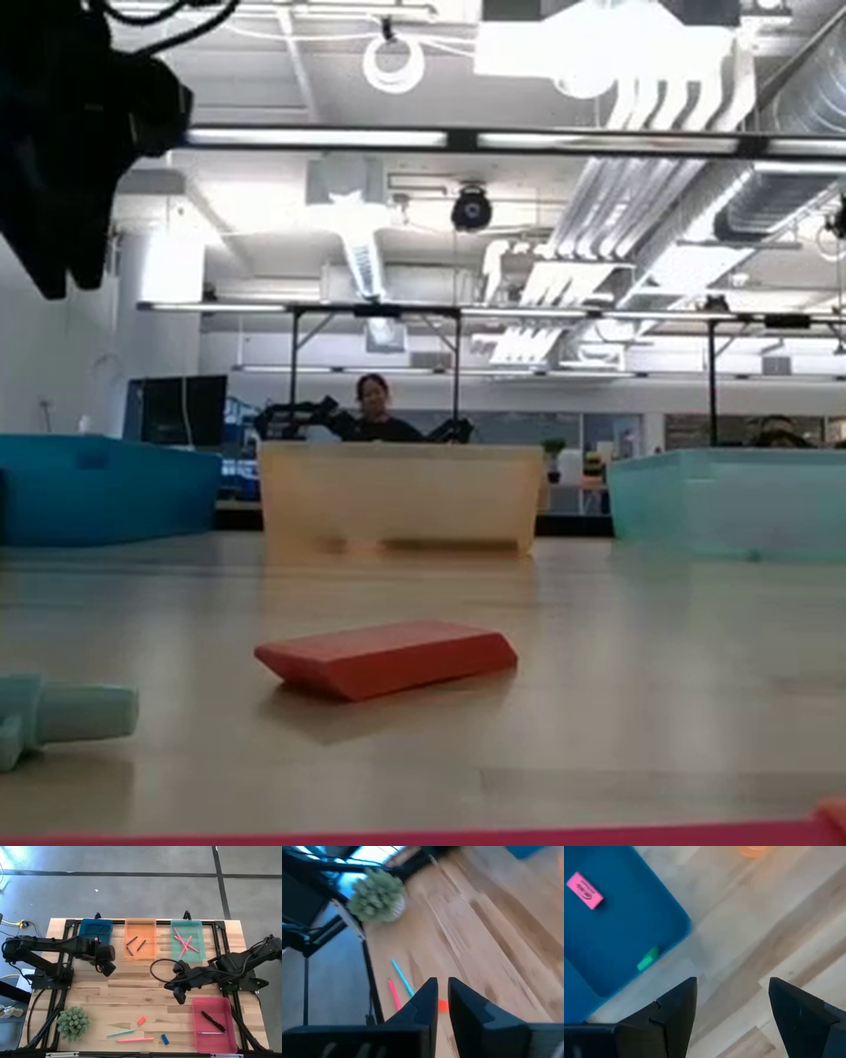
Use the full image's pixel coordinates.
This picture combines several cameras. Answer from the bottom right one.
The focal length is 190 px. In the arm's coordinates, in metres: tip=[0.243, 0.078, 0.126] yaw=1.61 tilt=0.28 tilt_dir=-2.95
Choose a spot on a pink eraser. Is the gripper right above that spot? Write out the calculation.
Pink eraser: at (584, 890)
Where the gripper would land: (732, 960)
Gap right in the image ≈ -0.187 m
Gap up in the image ≈ 0.090 m
Image right, in the arm's axes = (cos(yaw), sin(yaw)) = (cos(1.61), sin(1.61)) = (-0.039, 0.999)
Image up, in the arm's axes = (-sin(yaw), cos(yaw)) = (-0.999, -0.039)
Move = gap right * image right + gap up * image up = -0.187 * (-0.039, 0.999) + 0.090 * (-0.999, -0.039) = (-0.083, -0.190) m
Target = tip + move = (0.243, 0.078) + (-0.083, -0.190) = (0.160, -0.112) m
Length of the move = sqrt((-0.083)^2 + (-0.190)^2) = 0.207 m
Lined up (within 0.02 m)? 0.207 >= 0.02, so no
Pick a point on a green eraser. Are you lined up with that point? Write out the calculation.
Green eraser: at (648, 958)
Where the gripper would land: (732, 960)
Gap right in the image ≈ -0.094 m
Gap up in the image ≈ 0.008 m
Image right, in the arm's axes = (cos(yaw), sin(yaw)) = (cos(1.61), sin(1.61)) = (-0.039, 0.999)
Image up, in the arm's axes = (-sin(yaw), cos(yaw)) = (-0.999, -0.039)
Move = gap right * image right + gap up * image up = -0.094 * (-0.039, 0.999) + 0.008 * (-0.999, -0.039) = (-0.004, -0.094) m
Target = tip + move = (0.243, 0.078) + (-0.004, -0.094) = (0.239, -0.016) m
Length of the move = sqrt((-0.004)^2 + (-0.094)^2) = 0.094 m
Lined up (within 0.02 m)? 0.094 >= 0.02, so no
